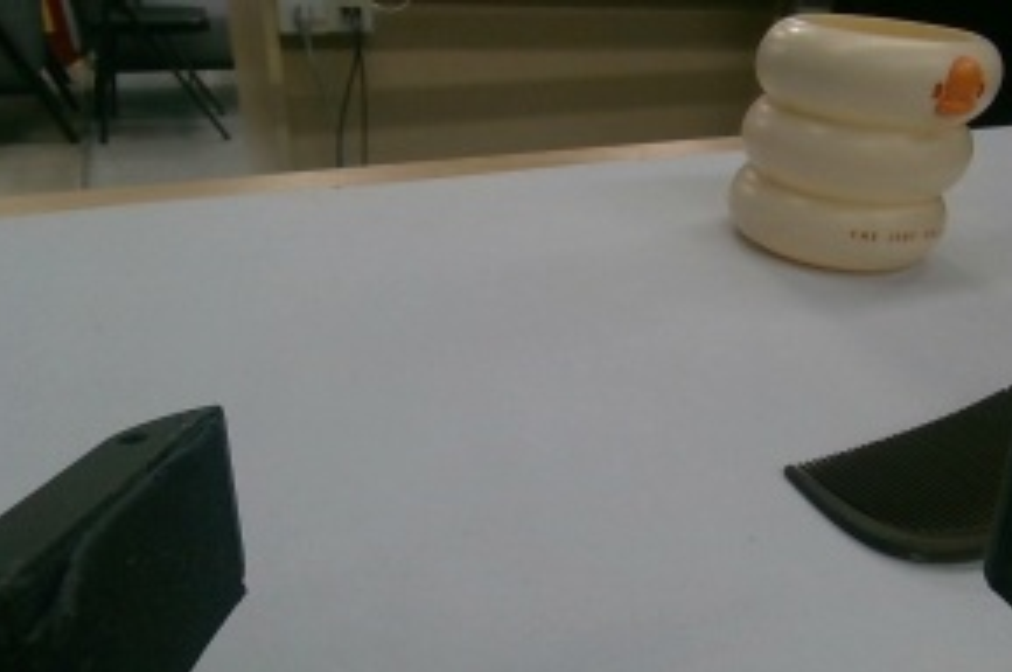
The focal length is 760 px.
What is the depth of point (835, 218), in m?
0.34
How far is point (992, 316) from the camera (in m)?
0.33
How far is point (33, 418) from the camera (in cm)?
23.1
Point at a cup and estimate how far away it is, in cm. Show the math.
Location: (863, 145)
Edge pixels: (747, 119), (966, 163)
Size in pixels = √((966 - 747)² + (163 - 119)²) = 223 px
Physical size ≈ 9.7 cm
Depth = focal length × physical size / size in pixels = 760 × 9.7 / 223 = 33.1 cm
